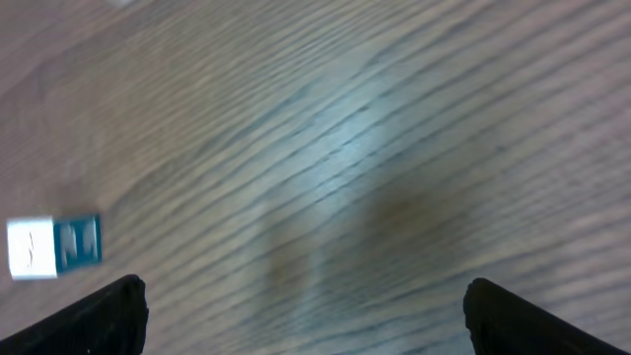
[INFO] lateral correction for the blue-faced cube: Left: 14 cm
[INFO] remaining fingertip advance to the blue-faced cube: 7 cm
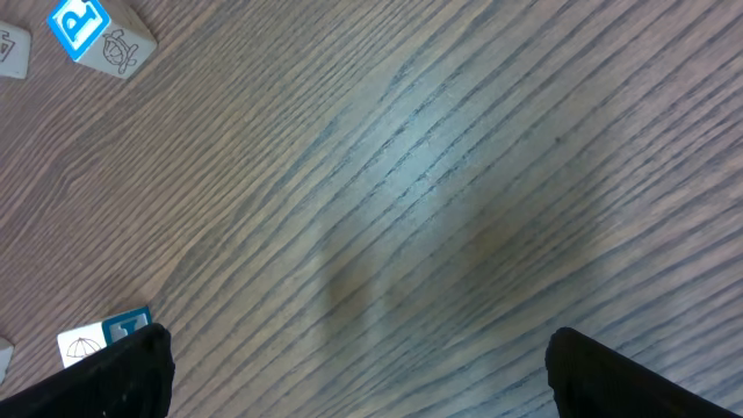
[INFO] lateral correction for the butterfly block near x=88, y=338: Left: 14 cm
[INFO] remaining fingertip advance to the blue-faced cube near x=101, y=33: 14 cm
